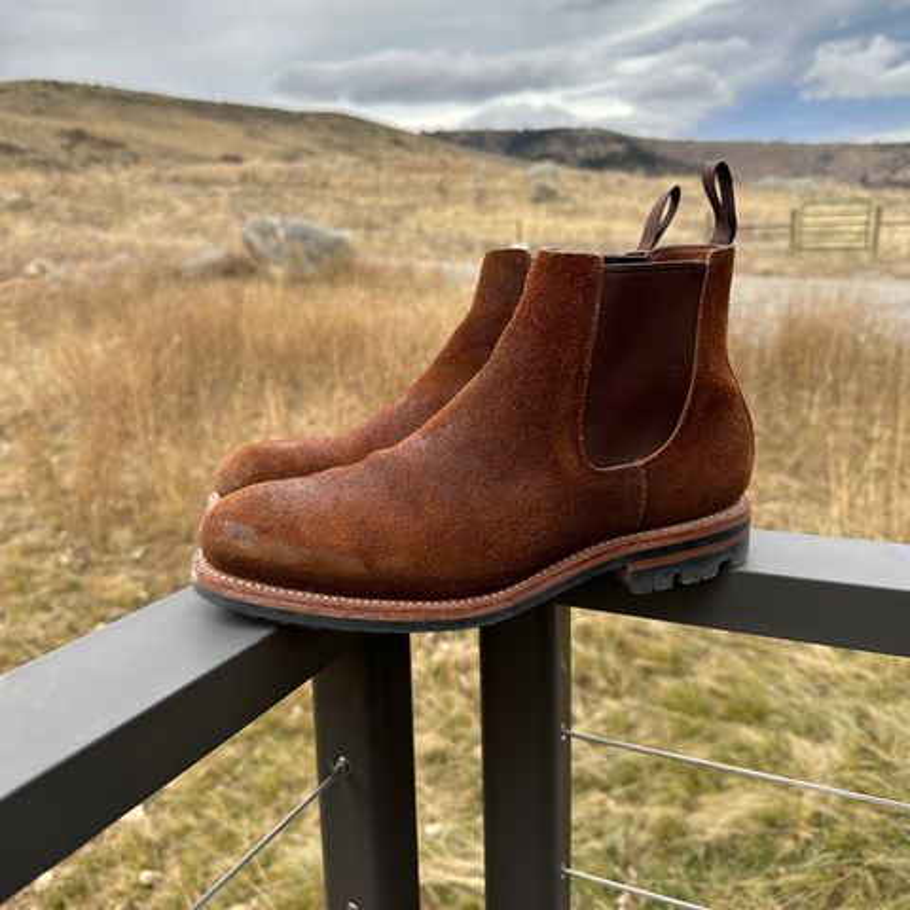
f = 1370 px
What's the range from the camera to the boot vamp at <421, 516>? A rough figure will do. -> 0.71 meters.
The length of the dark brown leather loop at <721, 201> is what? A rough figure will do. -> I'd put the dark brown leather loop at <721, 201> at 0.05 meters.
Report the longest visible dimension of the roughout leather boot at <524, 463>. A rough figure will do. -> It comes to about 0.29 meters.
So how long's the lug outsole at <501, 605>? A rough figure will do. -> Roughly 0.30 meters.
